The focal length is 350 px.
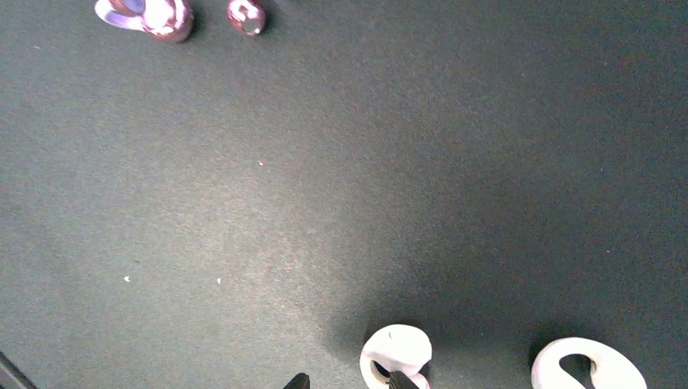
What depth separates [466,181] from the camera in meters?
0.111

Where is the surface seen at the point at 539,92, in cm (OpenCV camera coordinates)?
(6.0, -3.1, 10.5)

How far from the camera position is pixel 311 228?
0.124 meters

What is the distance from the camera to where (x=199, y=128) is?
0.131m

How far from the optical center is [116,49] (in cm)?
13.7

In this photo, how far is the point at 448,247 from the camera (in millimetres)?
114

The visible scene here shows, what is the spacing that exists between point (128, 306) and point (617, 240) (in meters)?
0.177

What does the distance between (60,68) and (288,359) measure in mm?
149

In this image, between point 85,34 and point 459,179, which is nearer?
point 459,179

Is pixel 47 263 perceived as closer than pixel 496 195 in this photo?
No

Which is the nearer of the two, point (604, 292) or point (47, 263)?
point (604, 292)

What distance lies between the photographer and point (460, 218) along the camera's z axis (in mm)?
113

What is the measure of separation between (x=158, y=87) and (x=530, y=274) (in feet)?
0.482

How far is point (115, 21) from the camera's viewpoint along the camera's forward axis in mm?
118

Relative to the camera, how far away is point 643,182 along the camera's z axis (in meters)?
0.101

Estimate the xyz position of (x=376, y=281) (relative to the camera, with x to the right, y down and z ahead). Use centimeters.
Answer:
(1.3, 2.9, 12.0)

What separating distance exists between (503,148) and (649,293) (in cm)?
6.0

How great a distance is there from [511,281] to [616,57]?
7.3 cm

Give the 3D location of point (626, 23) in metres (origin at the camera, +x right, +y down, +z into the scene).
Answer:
(0.082, -0.049, 0.099)

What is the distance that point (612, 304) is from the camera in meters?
0.104

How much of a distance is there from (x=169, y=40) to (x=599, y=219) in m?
0.154
